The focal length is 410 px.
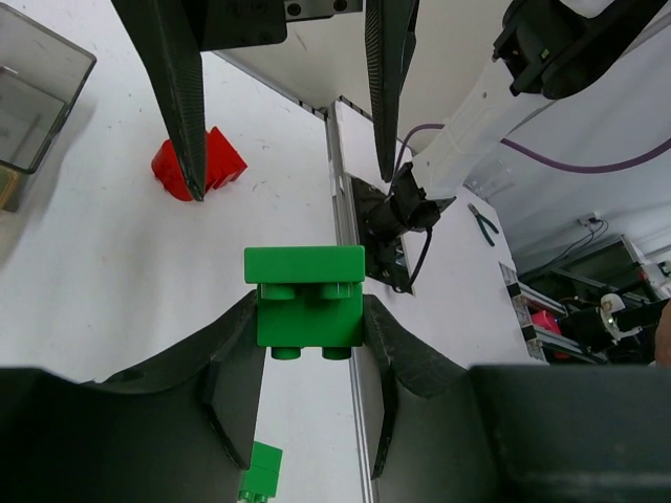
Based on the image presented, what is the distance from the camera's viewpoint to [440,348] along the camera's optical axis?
0.661m

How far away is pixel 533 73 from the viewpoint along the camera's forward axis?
0.379 metres

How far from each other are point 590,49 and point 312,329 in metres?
0.373

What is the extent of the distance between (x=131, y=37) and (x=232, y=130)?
46.2cm

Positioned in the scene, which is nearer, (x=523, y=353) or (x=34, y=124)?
(x=34, y=124)

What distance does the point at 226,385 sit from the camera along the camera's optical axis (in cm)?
9.0

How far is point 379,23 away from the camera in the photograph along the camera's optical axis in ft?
0.433

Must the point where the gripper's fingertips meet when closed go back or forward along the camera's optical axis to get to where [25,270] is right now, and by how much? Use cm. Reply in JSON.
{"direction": "forward", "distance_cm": 17.8}

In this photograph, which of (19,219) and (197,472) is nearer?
(197,472)

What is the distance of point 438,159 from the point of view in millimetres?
523

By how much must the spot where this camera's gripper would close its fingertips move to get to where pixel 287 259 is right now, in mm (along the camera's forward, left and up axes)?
(-40, 5, 16)

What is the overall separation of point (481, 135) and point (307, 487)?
41.7cm

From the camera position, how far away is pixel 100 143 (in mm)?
425

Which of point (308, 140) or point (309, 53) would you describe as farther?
point (309, 53)

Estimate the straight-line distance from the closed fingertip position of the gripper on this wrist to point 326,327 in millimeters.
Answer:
29

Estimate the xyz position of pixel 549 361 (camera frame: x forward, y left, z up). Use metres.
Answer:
(0.974, -0.530, -0.252)

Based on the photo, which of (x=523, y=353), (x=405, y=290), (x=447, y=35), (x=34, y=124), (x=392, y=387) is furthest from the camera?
(x=523, y=353)

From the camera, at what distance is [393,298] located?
639mm

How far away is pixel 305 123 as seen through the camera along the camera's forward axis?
710mm

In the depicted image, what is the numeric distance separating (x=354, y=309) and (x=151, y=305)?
31.5 cm

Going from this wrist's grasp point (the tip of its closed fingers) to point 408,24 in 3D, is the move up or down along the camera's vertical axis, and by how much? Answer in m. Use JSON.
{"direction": "up", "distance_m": 0.092}

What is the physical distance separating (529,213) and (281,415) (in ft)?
3.931

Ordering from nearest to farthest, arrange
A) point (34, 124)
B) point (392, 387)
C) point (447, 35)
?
point (392, 387), point (34, 124), point (447, 35)

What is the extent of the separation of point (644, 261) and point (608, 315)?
6.161 ft

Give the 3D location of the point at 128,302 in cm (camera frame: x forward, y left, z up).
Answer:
(37.0, 18.0, -4.2)

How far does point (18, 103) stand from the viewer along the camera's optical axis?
0.346m

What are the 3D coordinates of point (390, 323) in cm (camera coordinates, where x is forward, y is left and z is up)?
(11.0, -1.7, -1.8)
